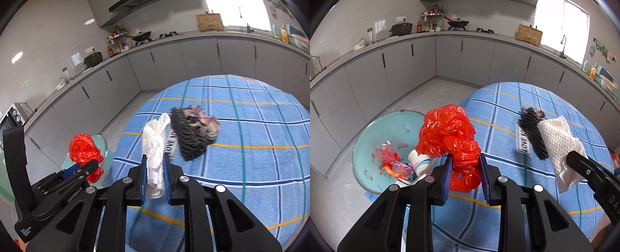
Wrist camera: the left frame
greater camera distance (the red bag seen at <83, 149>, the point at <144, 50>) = The point at <144, 50>
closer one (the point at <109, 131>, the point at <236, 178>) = The point at <236, 178>
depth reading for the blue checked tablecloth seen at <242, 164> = 16 centimetres
